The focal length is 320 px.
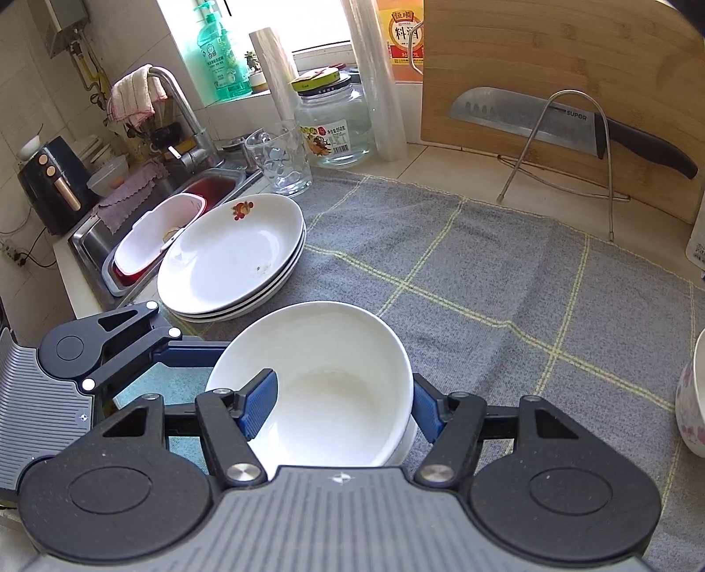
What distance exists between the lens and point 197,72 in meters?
0.631

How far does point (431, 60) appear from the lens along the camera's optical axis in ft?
1.007

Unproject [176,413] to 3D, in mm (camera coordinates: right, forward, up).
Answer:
(-48, 84, -33)

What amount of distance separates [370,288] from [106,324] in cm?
23.0

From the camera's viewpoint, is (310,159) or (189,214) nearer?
(310,159)

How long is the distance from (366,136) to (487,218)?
0.238 meters

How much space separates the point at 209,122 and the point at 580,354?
3.067 feet

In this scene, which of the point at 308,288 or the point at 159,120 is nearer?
the point at 308,288

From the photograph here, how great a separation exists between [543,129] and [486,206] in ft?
0.386

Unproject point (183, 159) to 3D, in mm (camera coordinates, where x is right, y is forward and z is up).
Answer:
(-340, 604, 308)

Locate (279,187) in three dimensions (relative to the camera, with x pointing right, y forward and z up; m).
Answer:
(-0.089, 0.449, 0.164)

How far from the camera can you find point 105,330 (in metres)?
0.160

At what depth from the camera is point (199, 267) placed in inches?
14.77

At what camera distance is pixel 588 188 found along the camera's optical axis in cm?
32.6

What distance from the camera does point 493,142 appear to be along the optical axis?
12.43 inches

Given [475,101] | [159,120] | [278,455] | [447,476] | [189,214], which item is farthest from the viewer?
[159,120]

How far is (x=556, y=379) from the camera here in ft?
0.684

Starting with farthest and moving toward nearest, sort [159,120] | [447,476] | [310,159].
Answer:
[159,120], [310,159], [447,476]

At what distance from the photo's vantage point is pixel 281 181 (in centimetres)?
43.7

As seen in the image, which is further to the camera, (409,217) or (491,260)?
(409,217)

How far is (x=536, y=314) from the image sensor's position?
9.75 inches

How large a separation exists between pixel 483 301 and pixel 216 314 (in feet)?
0.798

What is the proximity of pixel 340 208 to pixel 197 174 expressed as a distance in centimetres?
43.9
